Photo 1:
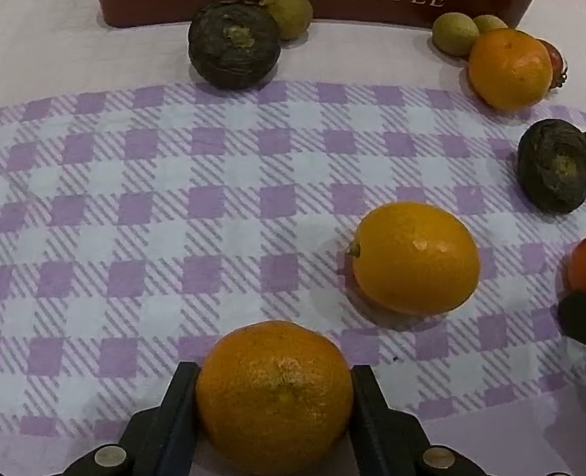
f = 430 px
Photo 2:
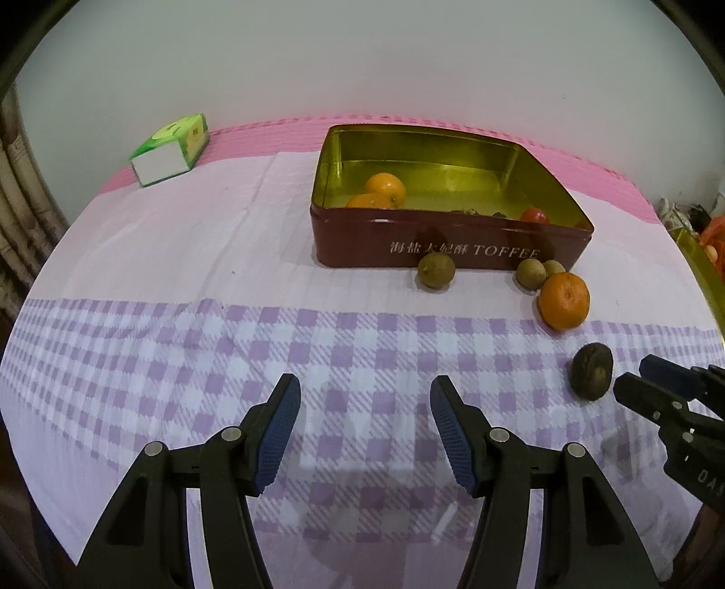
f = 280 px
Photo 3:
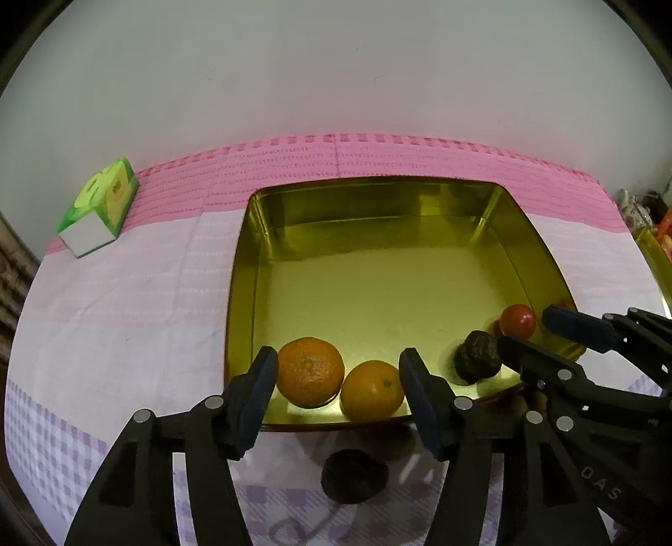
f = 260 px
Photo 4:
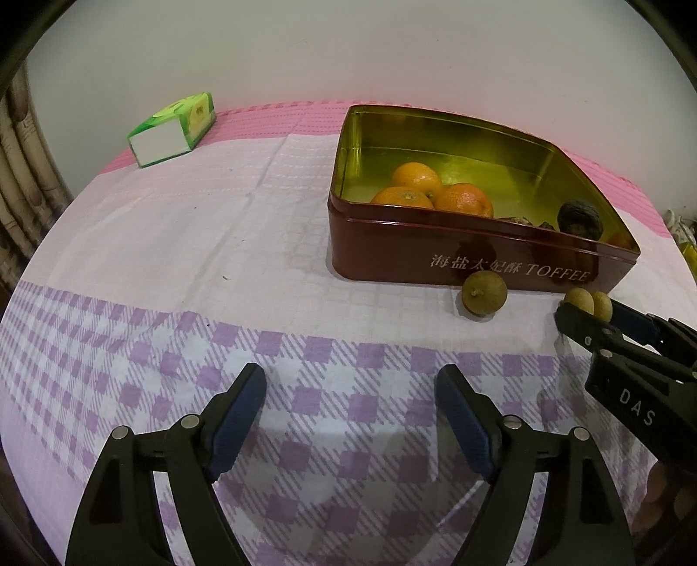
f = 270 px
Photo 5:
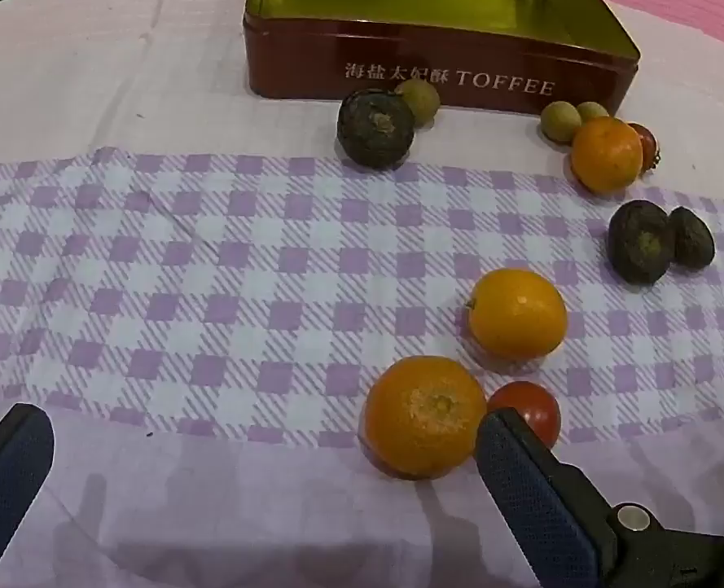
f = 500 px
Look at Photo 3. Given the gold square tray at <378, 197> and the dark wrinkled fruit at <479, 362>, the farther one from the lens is the gold square tray.
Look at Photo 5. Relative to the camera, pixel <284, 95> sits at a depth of 10.0 inches.
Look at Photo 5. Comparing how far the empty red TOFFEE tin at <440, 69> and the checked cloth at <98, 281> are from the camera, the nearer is the checked cloth.
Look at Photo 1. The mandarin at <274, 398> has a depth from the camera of 3.7 inches.
